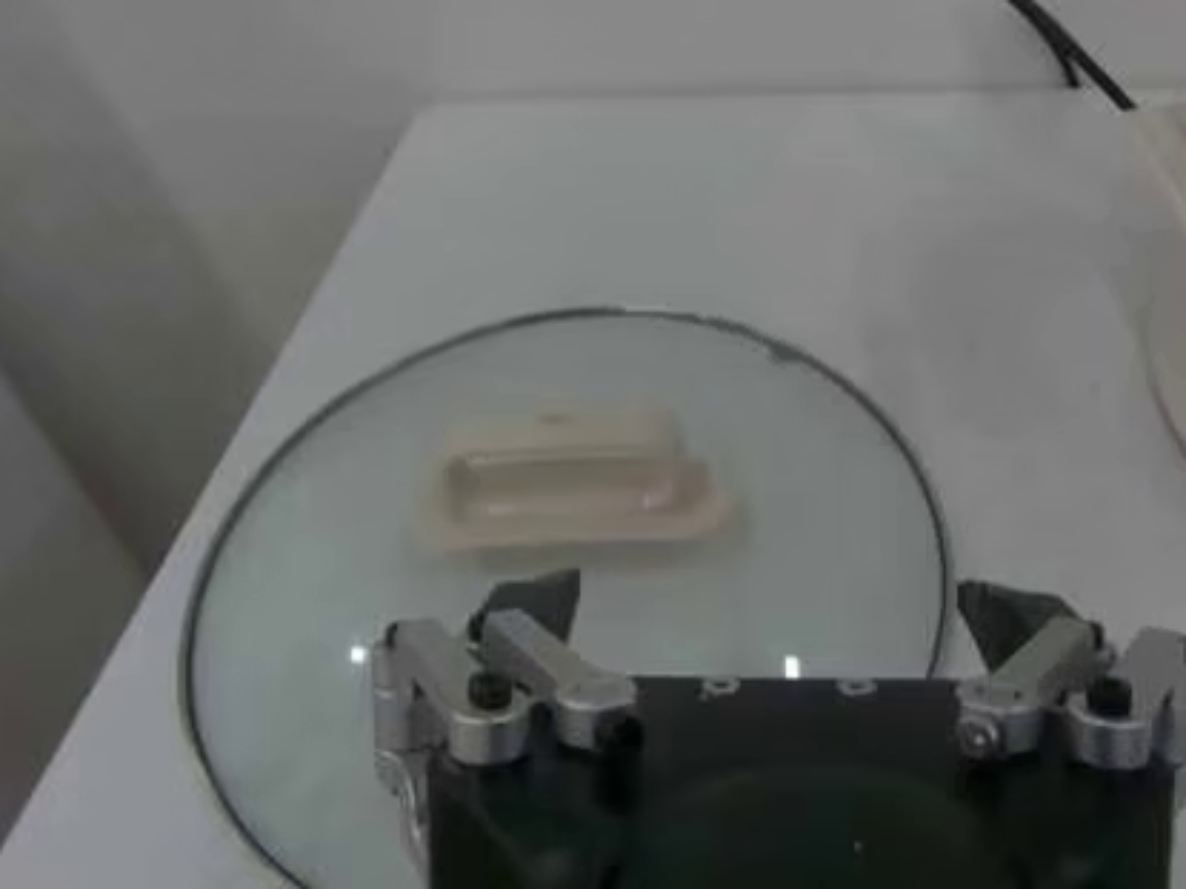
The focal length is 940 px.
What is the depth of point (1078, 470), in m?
0.396
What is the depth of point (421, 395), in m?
0.425
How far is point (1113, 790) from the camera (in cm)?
14.2
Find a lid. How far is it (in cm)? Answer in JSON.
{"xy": [764, 573], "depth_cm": 35.4}
